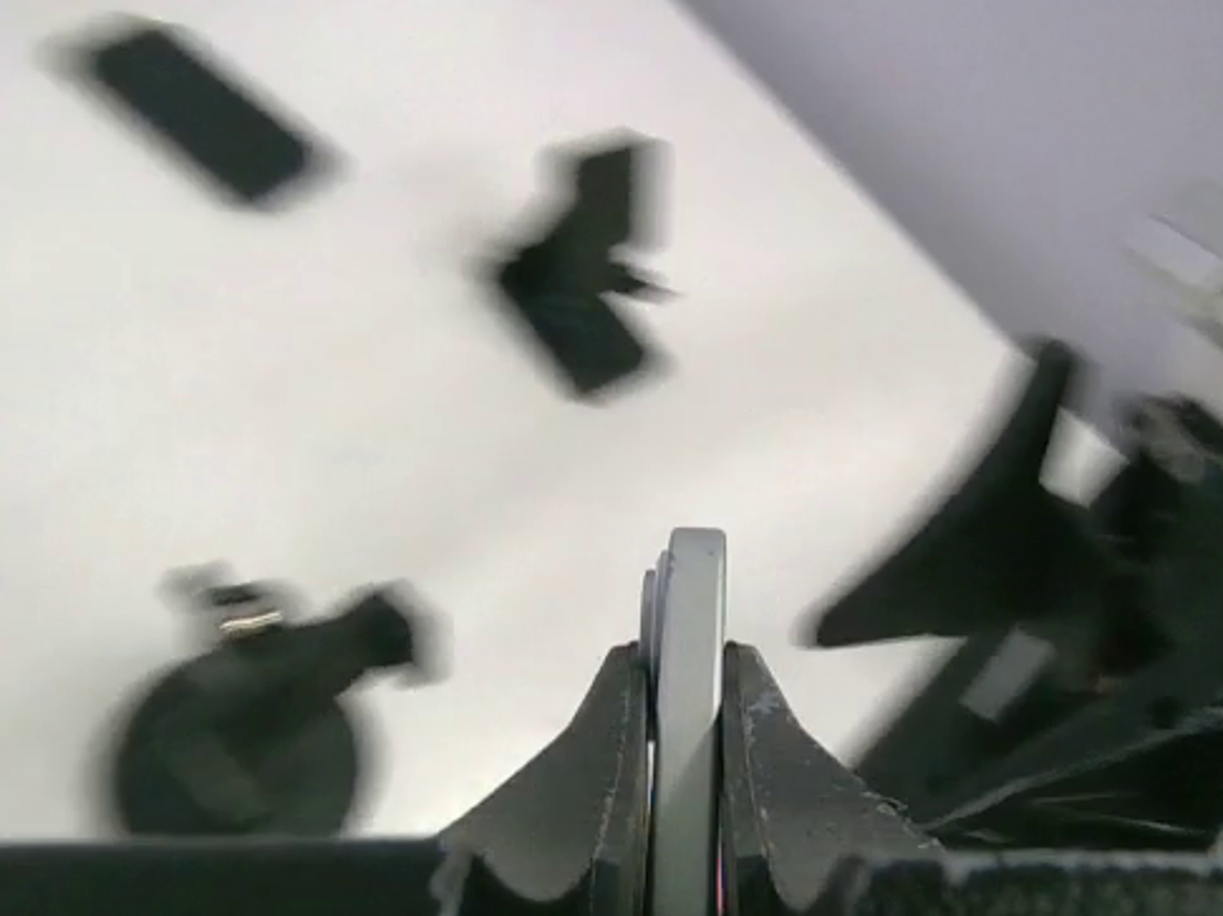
Tell me the distance from the camera to the phone. Round it.
approximately 58cm
So how long's the phone? Round it.
approximately 13cm
